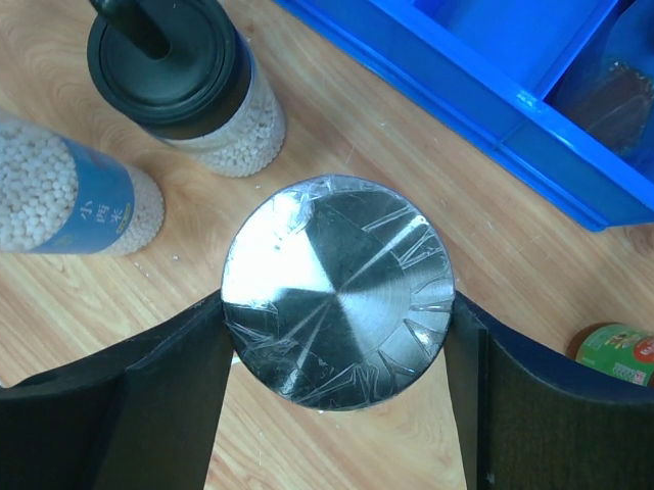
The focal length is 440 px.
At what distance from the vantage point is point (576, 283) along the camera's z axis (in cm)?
26.8

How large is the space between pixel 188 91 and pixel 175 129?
0.018 m

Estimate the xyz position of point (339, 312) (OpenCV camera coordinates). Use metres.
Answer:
(0.004, 0.019, 0.125)

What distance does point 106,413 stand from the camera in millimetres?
73

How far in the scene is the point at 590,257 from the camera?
0.268m

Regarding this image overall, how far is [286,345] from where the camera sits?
0.126m

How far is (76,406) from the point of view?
6.6 centimetres

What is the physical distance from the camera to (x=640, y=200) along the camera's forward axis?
18.7 centimetres

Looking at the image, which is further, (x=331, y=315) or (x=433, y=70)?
(x=433, y=70)

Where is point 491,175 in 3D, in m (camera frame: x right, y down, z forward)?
(0.106, -0.045, 0.275)

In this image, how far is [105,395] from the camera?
73 millimetres

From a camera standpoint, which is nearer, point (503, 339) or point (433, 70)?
point (503, 339)

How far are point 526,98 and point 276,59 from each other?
0.167 metres

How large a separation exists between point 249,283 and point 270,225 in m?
0.018

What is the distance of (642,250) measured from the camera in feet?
0.869

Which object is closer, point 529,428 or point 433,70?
point 529,428

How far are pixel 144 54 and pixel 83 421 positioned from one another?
0.501ft
